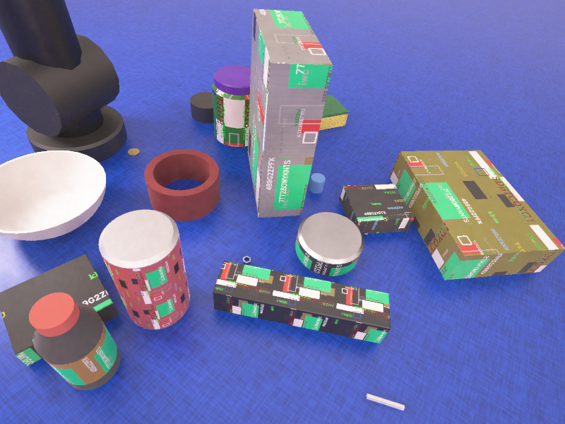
Give me the range from the camera to the cap at (202, 107). In cm, please. Roughly is fine.
Along the camera's viewing axis, the cap at (202, 107) is 62 cm out.
Could you tell me how far apart the bowl at (49, 193) and the cap at (202, 107) really are? In cm, please. Roughly is fine.
The 3D distance between the bowl at (49, 193) and the cap at (202, 107) comes to 28 cm.
Please give distance of the spot at pixel (332, 278) from the jar at (232, 104). In cm, please. Roughly is fine.
The distance separating the spot at pixel (332, 278) and the jar at (232, 104) is roughly 30 cm.
